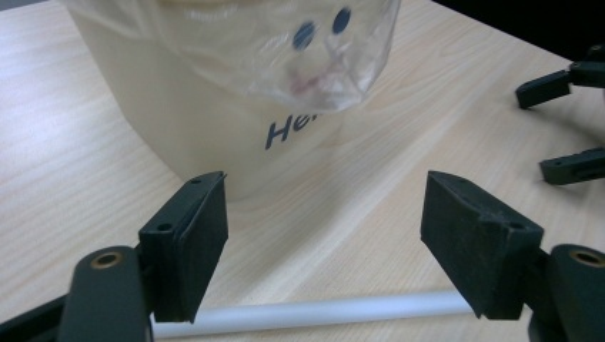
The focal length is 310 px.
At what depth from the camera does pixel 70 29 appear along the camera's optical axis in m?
0.31

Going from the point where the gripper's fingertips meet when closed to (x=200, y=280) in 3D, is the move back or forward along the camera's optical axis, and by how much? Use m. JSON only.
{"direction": "back", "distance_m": 0.036}

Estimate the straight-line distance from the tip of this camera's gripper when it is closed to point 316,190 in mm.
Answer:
105

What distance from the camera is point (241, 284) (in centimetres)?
17.3

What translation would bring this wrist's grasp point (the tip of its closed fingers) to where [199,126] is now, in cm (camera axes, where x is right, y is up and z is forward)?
(-5.9, 2.9, 3.5)

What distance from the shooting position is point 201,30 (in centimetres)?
10.3

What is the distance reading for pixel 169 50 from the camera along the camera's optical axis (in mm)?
113

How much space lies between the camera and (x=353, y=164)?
23.7 cm

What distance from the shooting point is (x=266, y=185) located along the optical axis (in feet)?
0.71

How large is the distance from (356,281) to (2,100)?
29.5cm

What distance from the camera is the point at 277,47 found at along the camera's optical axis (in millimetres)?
125

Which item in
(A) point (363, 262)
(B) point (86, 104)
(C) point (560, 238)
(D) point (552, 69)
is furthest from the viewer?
(D) point (552, 69)

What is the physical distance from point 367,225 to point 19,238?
20.6cm

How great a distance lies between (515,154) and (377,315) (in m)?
0.20

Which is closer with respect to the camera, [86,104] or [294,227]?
[294,227]

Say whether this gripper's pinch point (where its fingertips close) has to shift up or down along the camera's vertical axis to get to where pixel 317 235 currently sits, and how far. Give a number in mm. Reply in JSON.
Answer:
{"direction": "down", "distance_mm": 34}

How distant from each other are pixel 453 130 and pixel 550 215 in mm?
98

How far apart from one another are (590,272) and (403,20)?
40.5 cm

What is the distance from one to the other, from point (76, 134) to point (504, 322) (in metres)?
0.31

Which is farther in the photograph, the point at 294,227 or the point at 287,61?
the point at 294,227

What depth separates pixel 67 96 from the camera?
0.817 feet

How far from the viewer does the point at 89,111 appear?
0.24 metres

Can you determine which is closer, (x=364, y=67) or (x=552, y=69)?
(x=364, y=67)

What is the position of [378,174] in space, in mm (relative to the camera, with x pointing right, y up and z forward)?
(57, -2, 234)

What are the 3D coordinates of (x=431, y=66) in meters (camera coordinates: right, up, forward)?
(0.141, 0.115, 0.337)

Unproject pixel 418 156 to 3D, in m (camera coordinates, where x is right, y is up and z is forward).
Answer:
(0.094, 0.012, 0.251)

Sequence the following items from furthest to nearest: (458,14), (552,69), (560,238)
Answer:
(458,14) > (552,69) > (560,238)
